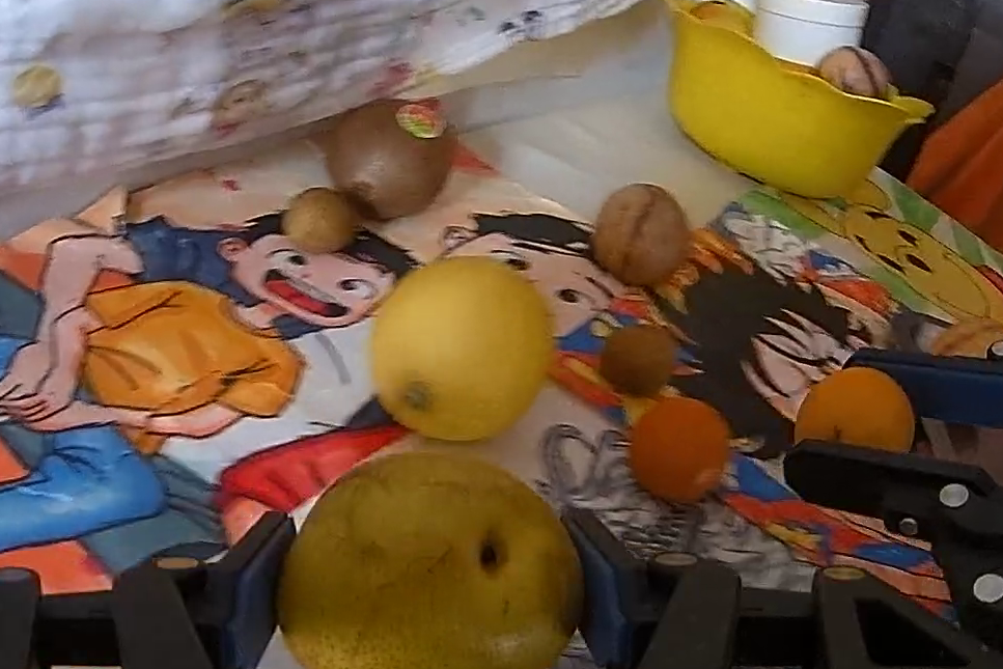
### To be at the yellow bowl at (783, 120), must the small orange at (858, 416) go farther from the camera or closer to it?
Farther.

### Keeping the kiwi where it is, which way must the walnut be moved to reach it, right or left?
Left.

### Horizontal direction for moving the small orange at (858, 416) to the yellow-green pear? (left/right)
Left.

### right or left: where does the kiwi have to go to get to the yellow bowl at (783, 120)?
Right.

